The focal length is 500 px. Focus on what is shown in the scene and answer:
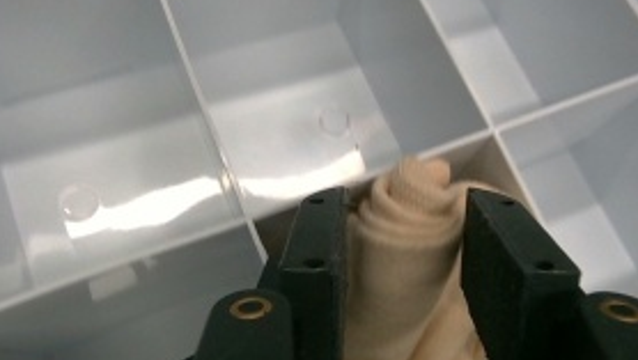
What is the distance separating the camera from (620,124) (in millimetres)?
153

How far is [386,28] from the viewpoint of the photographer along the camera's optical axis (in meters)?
0.15

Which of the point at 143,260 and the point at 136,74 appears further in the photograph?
the point at 136,74

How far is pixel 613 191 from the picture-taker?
16.5 centimetres

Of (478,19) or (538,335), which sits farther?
(478,19)

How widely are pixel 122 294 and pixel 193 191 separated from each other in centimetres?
5.0

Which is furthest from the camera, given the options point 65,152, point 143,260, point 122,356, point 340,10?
point 340,10

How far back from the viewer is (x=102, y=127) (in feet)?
0.55

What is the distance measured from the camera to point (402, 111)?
160mm

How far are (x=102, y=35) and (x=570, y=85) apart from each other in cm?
15.3

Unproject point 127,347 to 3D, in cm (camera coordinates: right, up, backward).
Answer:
(-5.4, -4.8, -14.3)

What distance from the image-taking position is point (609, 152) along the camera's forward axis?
0.528ft

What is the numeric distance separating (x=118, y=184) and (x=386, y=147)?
88 mm

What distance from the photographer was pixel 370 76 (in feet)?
0.58

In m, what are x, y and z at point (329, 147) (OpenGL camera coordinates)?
(0.004, 0.011, -0.171)

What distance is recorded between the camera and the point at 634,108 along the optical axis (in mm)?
146

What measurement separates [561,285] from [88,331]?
11.9 cm

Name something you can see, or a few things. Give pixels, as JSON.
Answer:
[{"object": "beige rolled cloth", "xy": [407, 315]}]
